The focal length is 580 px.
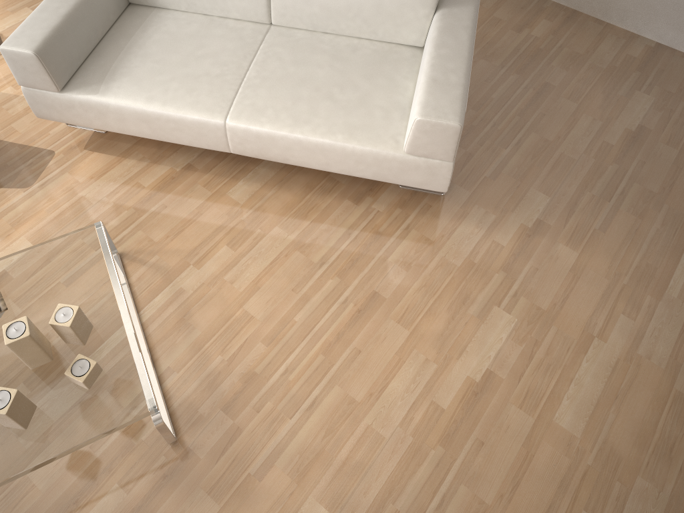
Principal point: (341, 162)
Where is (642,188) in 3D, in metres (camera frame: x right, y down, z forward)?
(1.31, 0.11, 2.55)

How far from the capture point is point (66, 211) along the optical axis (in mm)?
2428

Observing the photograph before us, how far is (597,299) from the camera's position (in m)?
2.20

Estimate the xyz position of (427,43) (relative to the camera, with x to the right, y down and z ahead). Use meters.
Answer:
(0.34, -0.48, 2.33)

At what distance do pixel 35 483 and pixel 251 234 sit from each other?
1.07 meters

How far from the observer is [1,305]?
1.85 m

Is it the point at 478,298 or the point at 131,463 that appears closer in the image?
the point at 131,463

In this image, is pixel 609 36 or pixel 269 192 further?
pixel 609 36

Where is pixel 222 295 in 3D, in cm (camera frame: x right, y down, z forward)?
(-45, 50, 219)

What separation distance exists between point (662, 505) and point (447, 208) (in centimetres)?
121

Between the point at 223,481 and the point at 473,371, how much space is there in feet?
2.91

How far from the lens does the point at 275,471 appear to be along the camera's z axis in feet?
5.93

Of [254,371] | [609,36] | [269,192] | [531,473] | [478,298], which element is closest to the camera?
[531,473]

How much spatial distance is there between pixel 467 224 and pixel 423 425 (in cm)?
83

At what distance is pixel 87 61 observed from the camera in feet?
8.05

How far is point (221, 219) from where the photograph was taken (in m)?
2.41

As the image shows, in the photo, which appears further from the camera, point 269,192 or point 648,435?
point 269,192

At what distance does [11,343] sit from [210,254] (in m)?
0.80

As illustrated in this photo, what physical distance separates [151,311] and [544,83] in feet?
7.03

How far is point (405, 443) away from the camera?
186 cm

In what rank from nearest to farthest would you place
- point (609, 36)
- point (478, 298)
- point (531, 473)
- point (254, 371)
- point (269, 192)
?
point (531, 473) → point (254, 371) → point (478, 298) → point (269, 192) → point (609, 36)

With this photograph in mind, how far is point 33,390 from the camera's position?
1.71 meters

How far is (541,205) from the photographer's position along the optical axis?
2479mm
